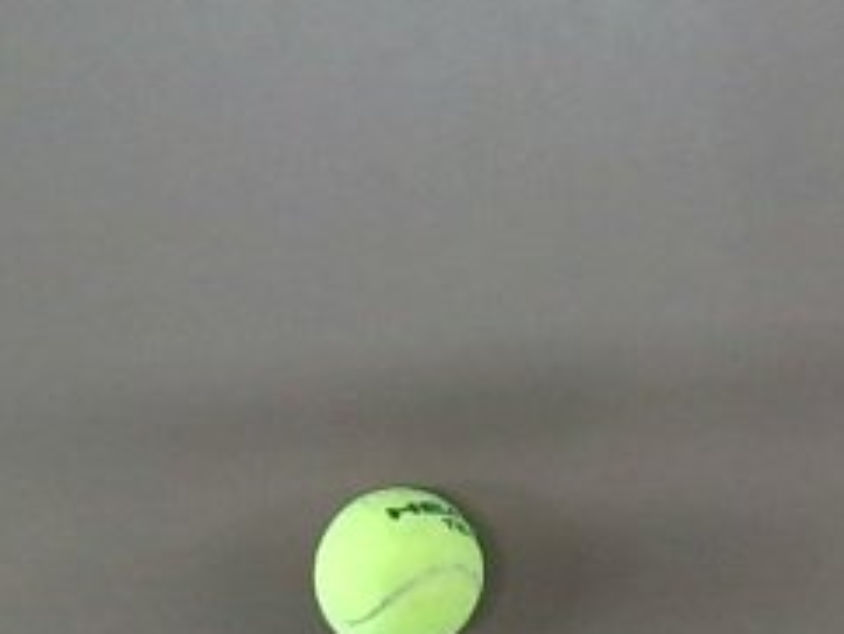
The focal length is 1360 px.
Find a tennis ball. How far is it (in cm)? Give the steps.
Position in the image: (397, 562)
Edges: (316, 572), (481, 572)
Size in the image = 481 - 316 = 165 px
Real size ≈ 6.6 cm
Distance from the camera = focal length * real size / size in the image = 1360 * 6.6 / 165 = 54.4 cm
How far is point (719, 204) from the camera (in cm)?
55.4
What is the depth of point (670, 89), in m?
0.547
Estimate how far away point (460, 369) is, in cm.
56.4
